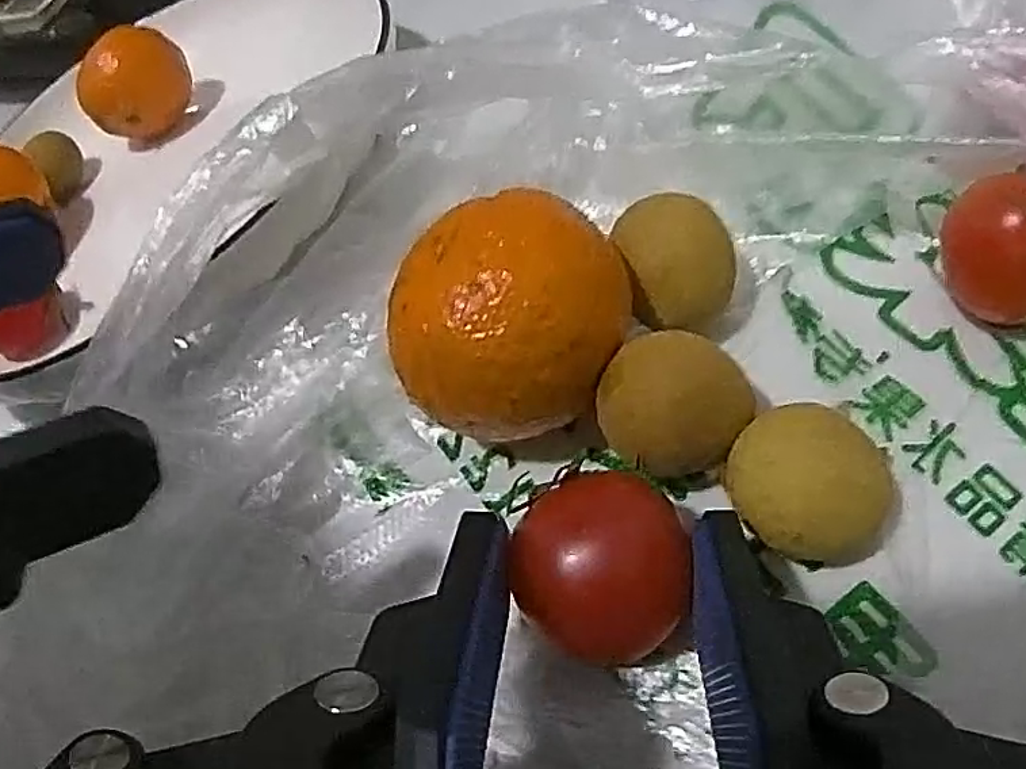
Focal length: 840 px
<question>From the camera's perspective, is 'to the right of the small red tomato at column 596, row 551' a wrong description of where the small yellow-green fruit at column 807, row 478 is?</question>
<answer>No</answer>
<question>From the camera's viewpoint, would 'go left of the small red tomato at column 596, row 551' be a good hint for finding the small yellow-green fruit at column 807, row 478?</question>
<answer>No</answer>
